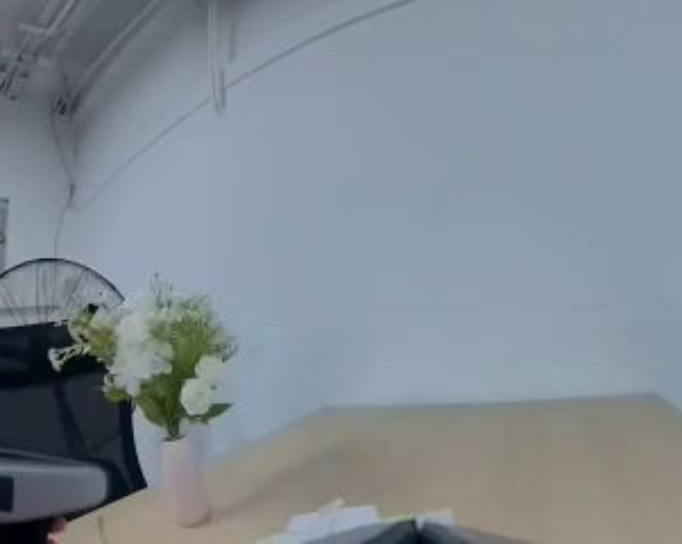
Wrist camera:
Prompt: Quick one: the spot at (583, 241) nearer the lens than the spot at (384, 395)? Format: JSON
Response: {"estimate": true}

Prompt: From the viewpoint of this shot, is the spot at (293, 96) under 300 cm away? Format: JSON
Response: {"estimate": true}

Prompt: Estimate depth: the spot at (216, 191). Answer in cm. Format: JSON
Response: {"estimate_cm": 144.4}

